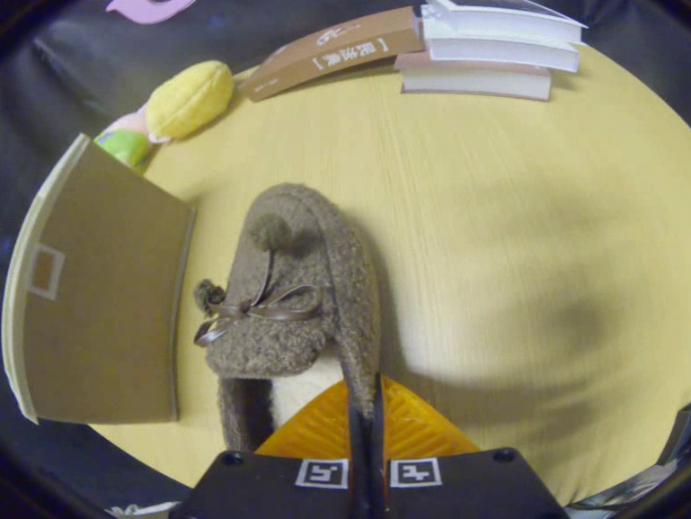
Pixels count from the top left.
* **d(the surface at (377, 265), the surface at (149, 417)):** 28.4 centimeters
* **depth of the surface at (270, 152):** 32.8 centimeters
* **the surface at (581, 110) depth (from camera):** 20.9 centimeters
